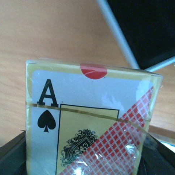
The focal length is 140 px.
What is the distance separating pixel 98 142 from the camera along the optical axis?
0.072 m

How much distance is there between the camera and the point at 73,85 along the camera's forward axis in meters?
0.066

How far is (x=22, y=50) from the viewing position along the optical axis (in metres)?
0.202

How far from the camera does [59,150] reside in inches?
2.84

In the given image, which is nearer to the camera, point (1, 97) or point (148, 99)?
point (148, 99)

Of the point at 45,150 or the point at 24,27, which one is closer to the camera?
the point at 45,150

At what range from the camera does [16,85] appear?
21.0cm

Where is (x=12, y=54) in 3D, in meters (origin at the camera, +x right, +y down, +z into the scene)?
(-0.111, -0.049, 0.205)

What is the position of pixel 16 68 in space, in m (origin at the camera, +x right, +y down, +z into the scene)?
(-0.106, -0.029, 0.207)

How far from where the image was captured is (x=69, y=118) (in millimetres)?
69

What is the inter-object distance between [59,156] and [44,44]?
16.3 centimetres

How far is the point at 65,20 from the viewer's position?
0.188 metres

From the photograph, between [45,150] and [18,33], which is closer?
[45,150]

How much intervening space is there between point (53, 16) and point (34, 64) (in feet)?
0.504

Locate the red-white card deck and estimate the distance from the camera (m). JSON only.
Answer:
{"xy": [91, 120], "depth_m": 0.070}

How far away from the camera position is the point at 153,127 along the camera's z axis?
19.2 cm

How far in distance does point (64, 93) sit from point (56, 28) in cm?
15.3

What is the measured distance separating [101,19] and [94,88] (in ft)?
0.477
